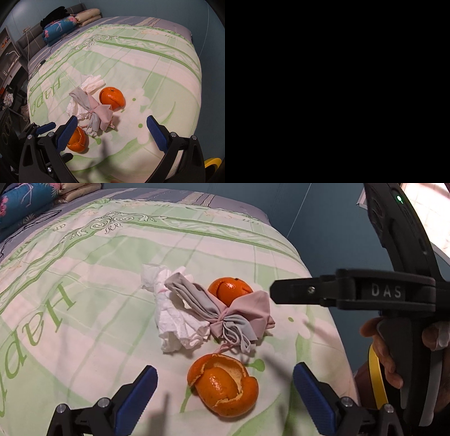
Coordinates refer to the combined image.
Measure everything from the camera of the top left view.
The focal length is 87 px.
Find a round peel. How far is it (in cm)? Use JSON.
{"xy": [112, 98], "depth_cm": 18.0}
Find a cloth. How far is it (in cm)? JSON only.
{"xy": [98, 112], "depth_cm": 16.2}
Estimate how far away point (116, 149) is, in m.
0.140
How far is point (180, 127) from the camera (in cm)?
12.7
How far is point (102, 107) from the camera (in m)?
0.163
